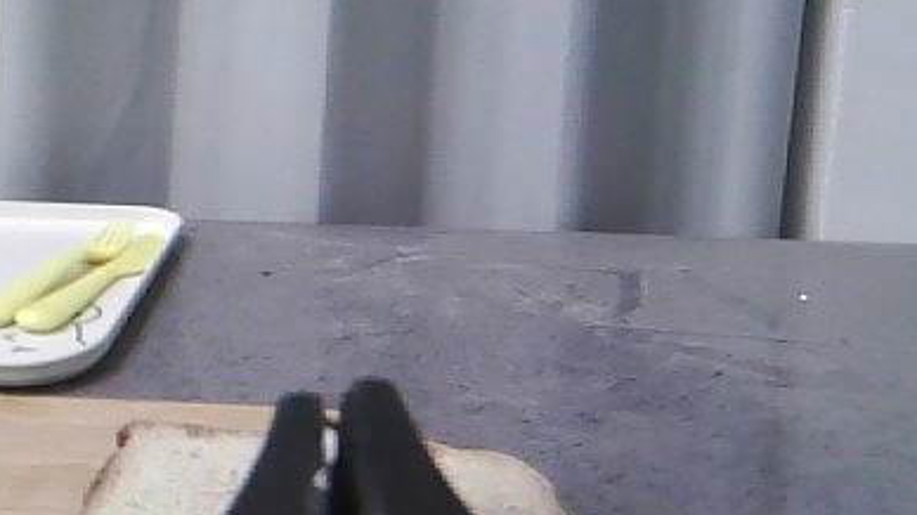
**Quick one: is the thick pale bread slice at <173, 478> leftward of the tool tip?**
Yes

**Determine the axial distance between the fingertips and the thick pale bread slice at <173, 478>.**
Something like 7.4 inches.

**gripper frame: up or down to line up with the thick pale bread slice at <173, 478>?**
Move the gripper down.

